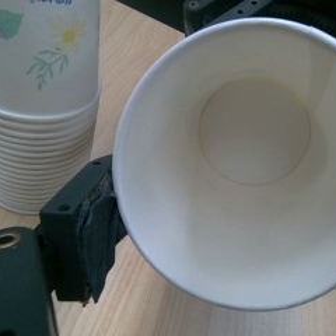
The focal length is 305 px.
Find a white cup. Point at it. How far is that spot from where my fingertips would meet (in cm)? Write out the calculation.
Where the fingertips would meet: at (231, 173), depth ~ 11.2 cm
White cup: at (255, 159), depth ~ 14.0 cm
Ahead = object depth - fingertip depth = 14.0 - 11.2 = 2.8 cm
Right of the fingertips ~ 1.4 cm
Down from the fingertips ~ -0.6 cm
Distance = sqrt(ahead**2 + right**2 + down**2) = sqrt(2.8**2 + 1.4**2 + (-0.6)**2) = 3.2 cm
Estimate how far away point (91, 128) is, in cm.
19.2
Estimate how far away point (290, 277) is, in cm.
8.7
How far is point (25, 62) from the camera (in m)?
0.133
